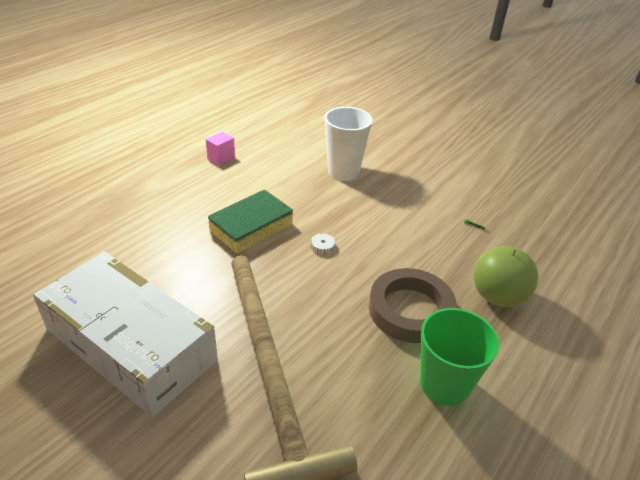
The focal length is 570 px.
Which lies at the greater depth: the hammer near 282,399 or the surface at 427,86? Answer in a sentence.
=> Comparing how far the hammer near 282,399 and the surface at 427,86 are from the camera, the farther is the surface at 427,86.
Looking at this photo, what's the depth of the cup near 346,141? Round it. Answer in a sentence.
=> The estimated depth of the cup near 346,141 from the camera is 0.92 meters.
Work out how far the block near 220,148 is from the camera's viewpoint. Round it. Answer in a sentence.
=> From where the picture was taken, the block near 220,148 is about 0.98 meters away.
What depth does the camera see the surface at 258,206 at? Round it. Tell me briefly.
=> The surface at 258,206 is at a depth of 0.87 meters.
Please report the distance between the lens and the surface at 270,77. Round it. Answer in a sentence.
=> In this image, the depth of the surface at 270,77 is roughly 1.28 meters.
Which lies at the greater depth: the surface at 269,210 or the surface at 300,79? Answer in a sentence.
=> As for the surface at 269,210 and the surface at 300,79, the farther away is the surface at 300,79.
